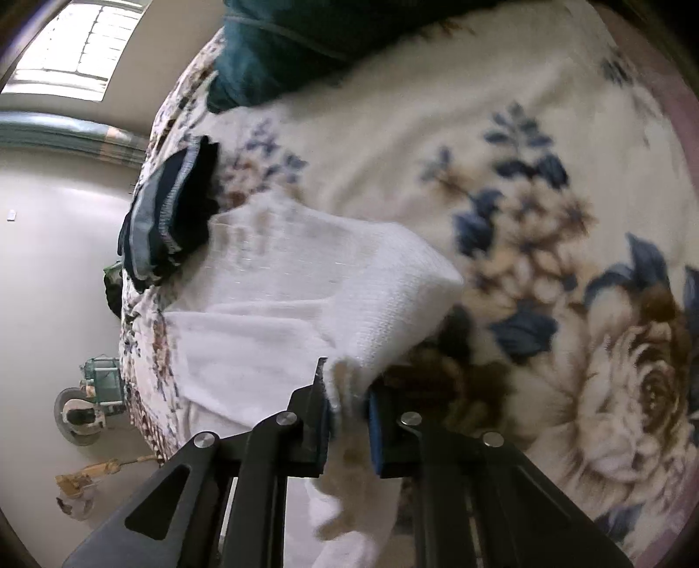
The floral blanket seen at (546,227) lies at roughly 16.4 centimeters from the camera.
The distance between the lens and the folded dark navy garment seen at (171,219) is 35.7 centimeters.
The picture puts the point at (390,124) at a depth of 23.7 centimeters.
